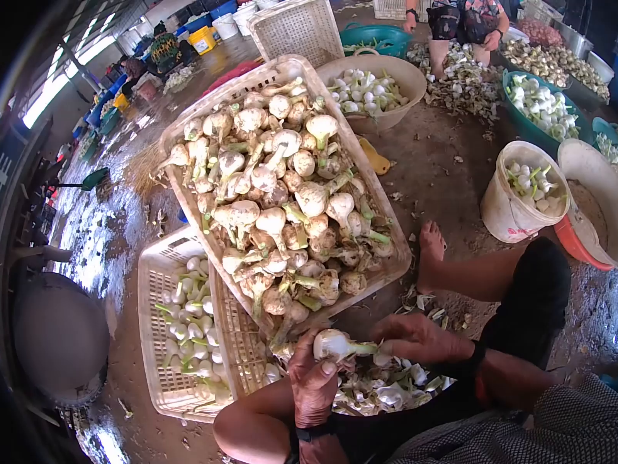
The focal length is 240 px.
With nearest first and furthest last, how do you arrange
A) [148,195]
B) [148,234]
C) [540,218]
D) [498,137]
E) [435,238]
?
[540,218]
[435,238]
[498,137]
[148,234]
[148,195]

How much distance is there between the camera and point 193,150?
42.9 cm

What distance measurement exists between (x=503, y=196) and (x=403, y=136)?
1.683 ft

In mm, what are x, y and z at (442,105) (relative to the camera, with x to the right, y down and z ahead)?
(616, -619, 887)

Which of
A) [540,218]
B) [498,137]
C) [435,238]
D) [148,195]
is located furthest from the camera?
[148,195]

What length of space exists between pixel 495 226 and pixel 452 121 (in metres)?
0.553

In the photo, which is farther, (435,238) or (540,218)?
(435,238)

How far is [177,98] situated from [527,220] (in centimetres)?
295.1

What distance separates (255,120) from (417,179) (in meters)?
0.642

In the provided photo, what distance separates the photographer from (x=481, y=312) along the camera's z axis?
1.837ft

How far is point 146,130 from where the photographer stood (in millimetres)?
1925

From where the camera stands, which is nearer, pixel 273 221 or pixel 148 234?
pixel 273 221

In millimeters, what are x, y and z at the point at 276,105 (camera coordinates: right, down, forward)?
(-67, -237, 400)

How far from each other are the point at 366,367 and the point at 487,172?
33.62 inches

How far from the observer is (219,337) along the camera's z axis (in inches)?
18.10

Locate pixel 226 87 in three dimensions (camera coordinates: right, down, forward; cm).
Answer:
(-17.4, -28.9, 39.2)

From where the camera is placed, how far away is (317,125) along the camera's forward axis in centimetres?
39.7

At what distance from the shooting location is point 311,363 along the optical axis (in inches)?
11.63

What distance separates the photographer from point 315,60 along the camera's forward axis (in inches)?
47.08

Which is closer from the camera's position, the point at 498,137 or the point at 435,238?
the point at 435,238

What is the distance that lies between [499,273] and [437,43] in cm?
122.3

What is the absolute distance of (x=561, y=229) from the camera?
443 millimetres

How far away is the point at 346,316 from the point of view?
26.79 inches
